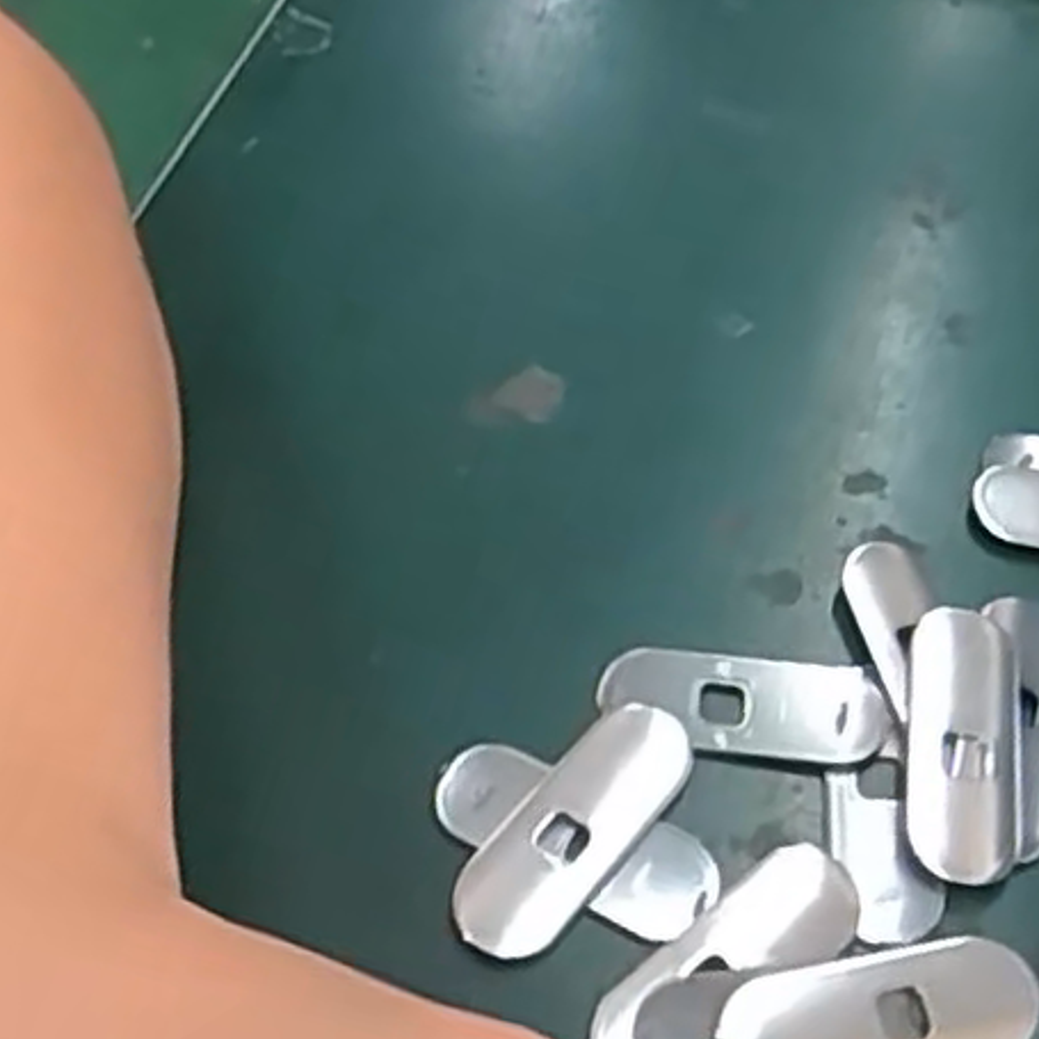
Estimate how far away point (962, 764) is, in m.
0.241
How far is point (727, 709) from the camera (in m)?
0.249
